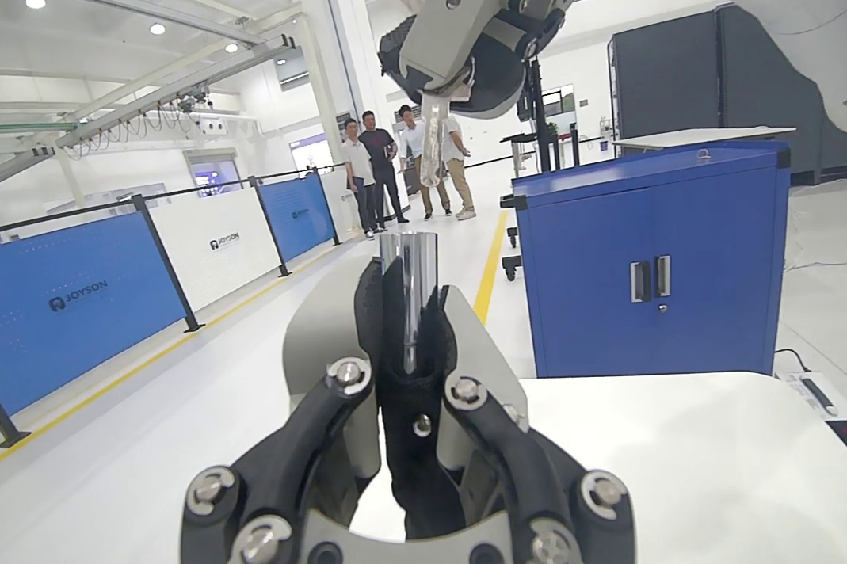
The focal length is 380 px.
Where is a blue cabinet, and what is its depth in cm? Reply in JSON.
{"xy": [649, 267], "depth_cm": 97.0}
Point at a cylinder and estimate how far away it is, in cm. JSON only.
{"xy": [409, 283], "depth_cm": 11.8}
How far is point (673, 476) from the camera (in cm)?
36.3
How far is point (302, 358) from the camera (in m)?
0.094
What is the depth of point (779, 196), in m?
0.837
